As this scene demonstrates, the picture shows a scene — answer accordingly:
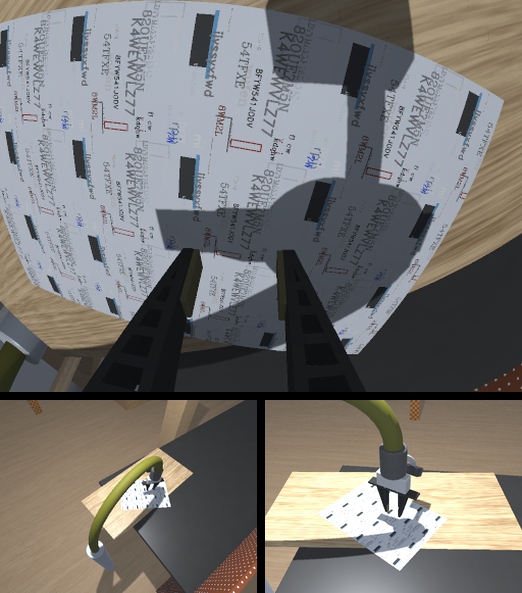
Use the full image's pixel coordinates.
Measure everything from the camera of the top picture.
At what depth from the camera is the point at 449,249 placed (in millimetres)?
133

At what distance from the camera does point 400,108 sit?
9.8 cm

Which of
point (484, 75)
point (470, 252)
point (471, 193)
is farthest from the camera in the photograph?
point (470, 252)

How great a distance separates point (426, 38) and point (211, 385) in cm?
33.1

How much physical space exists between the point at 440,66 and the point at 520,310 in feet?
0.95

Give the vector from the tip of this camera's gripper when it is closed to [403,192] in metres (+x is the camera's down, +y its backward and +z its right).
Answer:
(-0.027, -0.009, 0.077)

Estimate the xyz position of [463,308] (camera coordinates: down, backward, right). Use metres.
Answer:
(0.093, -0.165, 0.167)

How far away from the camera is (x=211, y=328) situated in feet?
0.57

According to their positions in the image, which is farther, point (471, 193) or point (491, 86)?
point (471, 193)

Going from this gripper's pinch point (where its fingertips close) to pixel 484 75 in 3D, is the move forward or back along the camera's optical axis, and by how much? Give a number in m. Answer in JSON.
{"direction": "back", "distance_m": 0.022}

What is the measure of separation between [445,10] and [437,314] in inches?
7.96

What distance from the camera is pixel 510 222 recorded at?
12.3 cm

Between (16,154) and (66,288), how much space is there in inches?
4.51

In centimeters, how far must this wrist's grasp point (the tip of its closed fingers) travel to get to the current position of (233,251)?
3.0

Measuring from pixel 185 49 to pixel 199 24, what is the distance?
0.45 inches

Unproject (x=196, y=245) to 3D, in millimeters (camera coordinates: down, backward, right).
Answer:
(26, -137, -34)

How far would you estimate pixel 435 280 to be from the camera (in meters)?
0.15

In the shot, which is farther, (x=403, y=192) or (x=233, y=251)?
(x=233, y=251)

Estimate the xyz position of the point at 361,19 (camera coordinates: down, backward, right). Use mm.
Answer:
(-66, -82, 38)

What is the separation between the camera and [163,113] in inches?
4.07

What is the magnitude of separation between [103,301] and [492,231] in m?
0.28

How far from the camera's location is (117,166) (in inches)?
4.58

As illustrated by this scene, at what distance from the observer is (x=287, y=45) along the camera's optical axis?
0.292ft

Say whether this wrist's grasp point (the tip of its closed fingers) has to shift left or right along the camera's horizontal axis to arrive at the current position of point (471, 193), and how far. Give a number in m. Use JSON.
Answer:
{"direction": "right", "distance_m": 0.122}

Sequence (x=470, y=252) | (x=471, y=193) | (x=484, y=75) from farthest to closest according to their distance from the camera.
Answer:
(x=470, y=252), (x=471, y=193), (x=484, y=75)

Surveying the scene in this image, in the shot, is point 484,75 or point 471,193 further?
point 471,193

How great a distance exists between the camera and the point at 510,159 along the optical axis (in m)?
0.10
